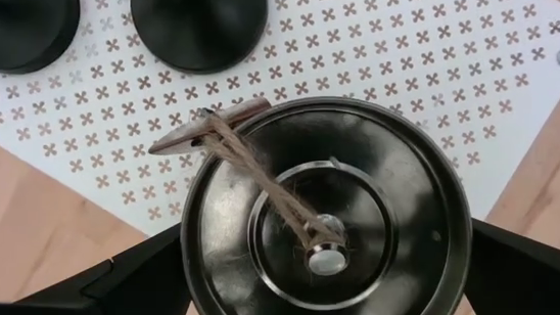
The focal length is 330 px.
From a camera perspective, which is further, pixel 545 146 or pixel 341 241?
pixel 545 146

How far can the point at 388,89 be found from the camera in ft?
0.58

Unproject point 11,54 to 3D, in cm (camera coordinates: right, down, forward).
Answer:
(-13.4, -5.1, 17.0)

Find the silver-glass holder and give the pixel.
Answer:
(327,223)

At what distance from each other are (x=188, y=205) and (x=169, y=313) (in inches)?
1.08

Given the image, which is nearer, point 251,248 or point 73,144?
point 251,248

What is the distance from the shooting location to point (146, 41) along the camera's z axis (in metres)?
0.17

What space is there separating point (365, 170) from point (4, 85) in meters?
0.20

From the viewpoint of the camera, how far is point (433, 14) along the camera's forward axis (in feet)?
0.58

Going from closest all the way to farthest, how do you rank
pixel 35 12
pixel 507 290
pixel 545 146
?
pixel 507 290 < pixel 35 12 < pixel 545 146

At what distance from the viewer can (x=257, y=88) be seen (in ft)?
0.58

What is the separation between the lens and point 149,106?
0.18 m

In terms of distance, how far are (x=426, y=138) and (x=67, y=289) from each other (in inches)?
3.46

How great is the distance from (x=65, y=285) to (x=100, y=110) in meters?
0.14

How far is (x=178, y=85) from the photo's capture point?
6.97 inches

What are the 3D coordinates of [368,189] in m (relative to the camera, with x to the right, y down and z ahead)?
(0.024, 0.009, 0.089)

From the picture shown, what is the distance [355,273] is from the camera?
0.288 feet

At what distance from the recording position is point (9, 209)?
1.047 ft
